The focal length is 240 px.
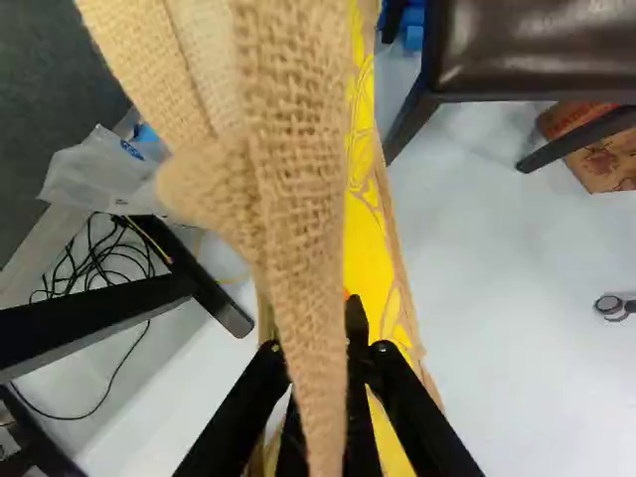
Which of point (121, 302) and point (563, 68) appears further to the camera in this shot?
point (121, 302)

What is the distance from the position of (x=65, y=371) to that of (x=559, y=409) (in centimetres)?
165.3

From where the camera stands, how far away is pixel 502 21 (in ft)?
0.98

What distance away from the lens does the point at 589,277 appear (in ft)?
2.37

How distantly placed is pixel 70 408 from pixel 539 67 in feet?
4.97

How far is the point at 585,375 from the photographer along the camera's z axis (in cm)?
73.0

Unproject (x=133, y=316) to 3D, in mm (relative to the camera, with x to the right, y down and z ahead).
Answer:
(-361, 128, 449)

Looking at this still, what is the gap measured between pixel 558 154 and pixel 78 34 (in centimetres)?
106.2

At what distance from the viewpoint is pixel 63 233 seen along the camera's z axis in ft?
2.41

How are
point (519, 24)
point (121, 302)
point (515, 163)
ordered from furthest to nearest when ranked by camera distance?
point (515, 163), point (121, 302), point (519, 24)

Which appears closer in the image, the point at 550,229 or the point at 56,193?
the point at 56,193

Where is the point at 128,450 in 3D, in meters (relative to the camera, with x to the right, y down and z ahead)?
(-0.677, 0.696, 0.801)

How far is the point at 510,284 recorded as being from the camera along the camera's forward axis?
28.82 inches

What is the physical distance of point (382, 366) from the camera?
11.8 cm

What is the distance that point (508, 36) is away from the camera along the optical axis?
0.985ft

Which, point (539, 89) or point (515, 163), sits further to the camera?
point (515, 163)

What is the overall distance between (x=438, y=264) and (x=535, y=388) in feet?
1.64

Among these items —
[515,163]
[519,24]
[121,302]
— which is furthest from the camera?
[515,163]

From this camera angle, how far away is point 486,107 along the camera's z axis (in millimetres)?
718

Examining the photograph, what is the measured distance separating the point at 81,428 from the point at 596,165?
1843 mm

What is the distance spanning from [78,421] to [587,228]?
1.81 metres

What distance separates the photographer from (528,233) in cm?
72.5

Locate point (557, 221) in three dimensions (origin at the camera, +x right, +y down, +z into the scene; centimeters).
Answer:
(71.3, -8.4, 72.0)
